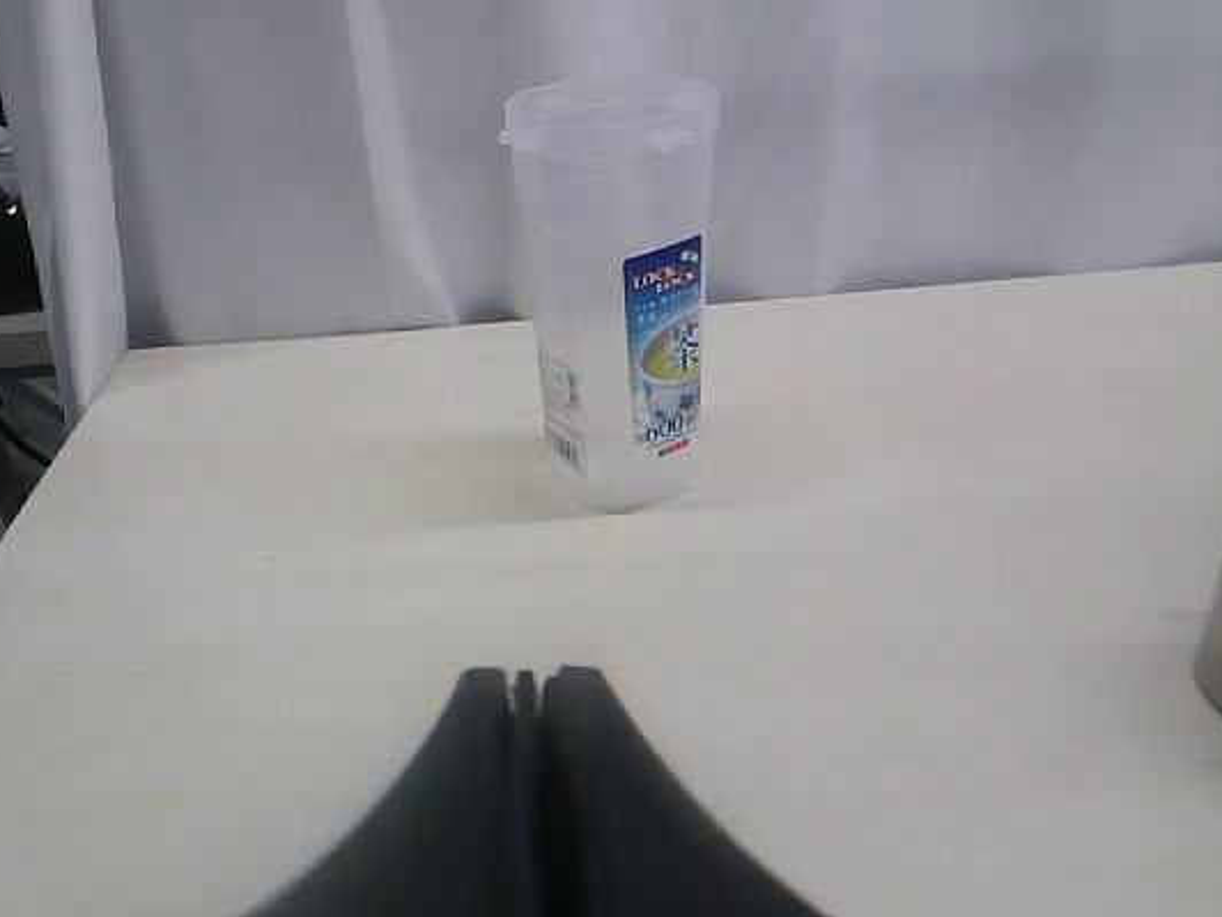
The length of the tall plastic container is what (centimetres)? Just the number.
Answer: 17.9
Width across the tall plastic container, please. Give it in centimetres. Just the number.
Answer: 7.3
the depth at the tall plastic container (centimetres)? Just the number.
Answer: 43.8
